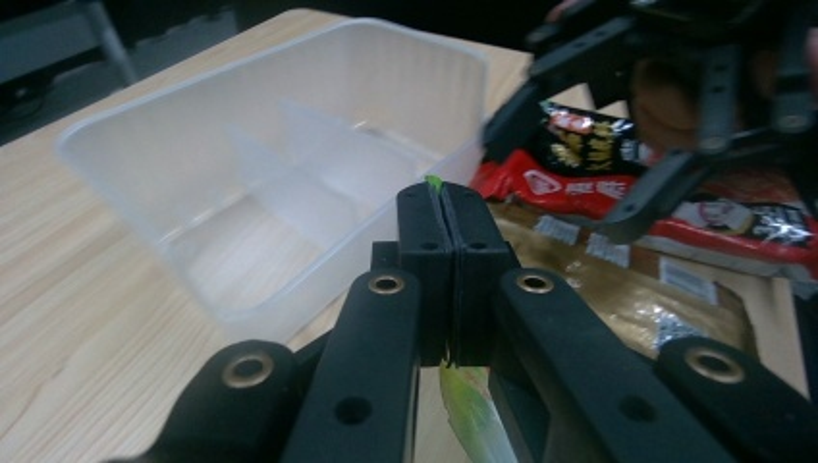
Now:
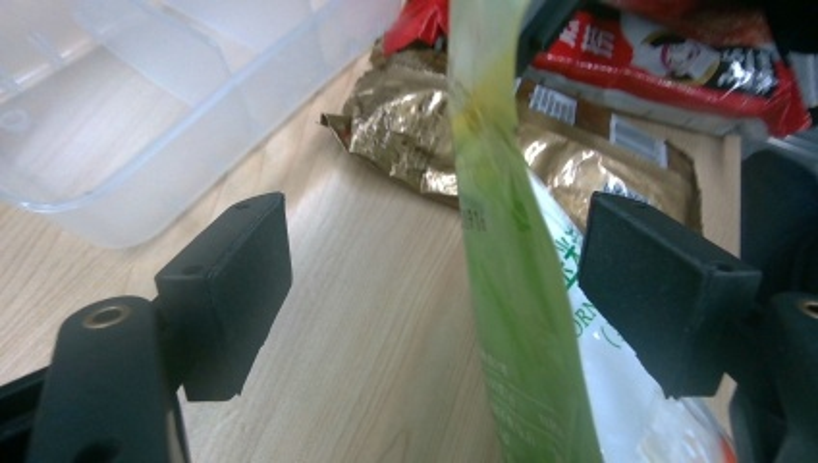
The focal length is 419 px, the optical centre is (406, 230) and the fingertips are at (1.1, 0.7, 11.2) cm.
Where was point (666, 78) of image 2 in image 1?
[706, 228]
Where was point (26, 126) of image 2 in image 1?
[192, 252]
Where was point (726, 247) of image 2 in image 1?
[792, 382]
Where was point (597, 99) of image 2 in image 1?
[645, 244]
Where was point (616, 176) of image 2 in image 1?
[669, 311]
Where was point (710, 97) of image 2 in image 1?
[749, 245]
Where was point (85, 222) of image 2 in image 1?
[244, 331]
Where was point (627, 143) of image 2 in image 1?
[678, 283]
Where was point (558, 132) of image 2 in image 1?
[614, 273]
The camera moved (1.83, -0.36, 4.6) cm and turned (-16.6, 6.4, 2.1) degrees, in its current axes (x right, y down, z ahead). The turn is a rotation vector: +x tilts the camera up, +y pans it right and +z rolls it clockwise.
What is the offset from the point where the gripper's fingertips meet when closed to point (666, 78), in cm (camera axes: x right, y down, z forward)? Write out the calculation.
Same point in image 1: (706, 228)
Lens distortion: small, but the point shifts too little to triangulate reliably
Depth ≈ 21.5 cm
Right of the camera ≈ 13.5 cm
Down from the camera ≈ -7.9 cm
From the fingertips = (right, down, depth) - fingertips = (13.5, -7.9, 21.5) - (1.1, 0.7, 11.2) = (12.4, -8.6, 10.3) cm
Between the fingers? no
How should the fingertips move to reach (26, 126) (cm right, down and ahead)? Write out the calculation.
Same point in image 1: (192, 252)
Lens distortion: small
Corrected for the turn = (192, 252) rotated by (16.6, -6.4, -2.1) degrees = (121, 136)
Shift in x = 121 - 26 = 95 px
Pixels from centre = 121 - 406 = -285 px
Depth = (focal length * move right - pixels from centre * move ahead) / shift = (419 * 1.83 - (-285) * 4.6) / 95 = (766.77 - (-1311)) / 95 = 2077.77 / 95 = 21.9 cm
Right of the camera ≈ -20.1 cm
Down from the camera ≈ -5.5 cm
From the fingertips = (right, down, depth) - fingertips = (-20.1, -5.5, 21.9) - (1.1, 0.7, 11.2) = (-21.2, -6.2, 10.7) cm
Between the fingers? no
